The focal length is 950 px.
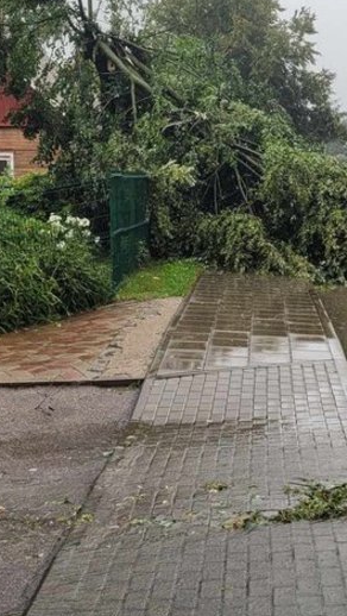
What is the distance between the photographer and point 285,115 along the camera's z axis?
19.5 meters

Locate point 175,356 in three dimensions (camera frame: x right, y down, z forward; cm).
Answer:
(2, 45, 892)

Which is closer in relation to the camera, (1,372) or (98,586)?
(98,586)

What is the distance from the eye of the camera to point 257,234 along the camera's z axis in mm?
15051

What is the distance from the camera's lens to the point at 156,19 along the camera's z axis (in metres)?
19.1

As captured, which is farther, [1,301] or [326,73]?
[326,73]

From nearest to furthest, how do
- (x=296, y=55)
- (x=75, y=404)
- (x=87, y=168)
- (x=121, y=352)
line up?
(x=75, y=404) < (x=121, y=352) < (x=87, y=168) < (x=296, y=55)

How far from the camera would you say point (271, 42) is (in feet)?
146

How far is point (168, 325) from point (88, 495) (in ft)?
17.1

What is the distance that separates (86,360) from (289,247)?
707 cm

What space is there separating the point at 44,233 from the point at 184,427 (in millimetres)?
5361

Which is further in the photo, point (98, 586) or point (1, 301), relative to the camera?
point (1, 301)

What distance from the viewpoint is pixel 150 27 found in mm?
17987

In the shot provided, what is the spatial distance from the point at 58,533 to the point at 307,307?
757cm

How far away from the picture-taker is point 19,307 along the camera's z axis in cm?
1031

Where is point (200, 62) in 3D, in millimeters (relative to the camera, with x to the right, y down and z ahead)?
(503, -4603, 17747)

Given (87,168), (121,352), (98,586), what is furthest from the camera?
(87,168)

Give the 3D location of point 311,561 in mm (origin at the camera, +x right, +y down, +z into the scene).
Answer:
(621, 1134, 4272)

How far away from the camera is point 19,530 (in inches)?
189

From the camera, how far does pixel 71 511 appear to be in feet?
16.6

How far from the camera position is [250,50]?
44856mm

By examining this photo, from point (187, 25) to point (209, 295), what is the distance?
39.2m

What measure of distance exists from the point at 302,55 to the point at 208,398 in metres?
39.7
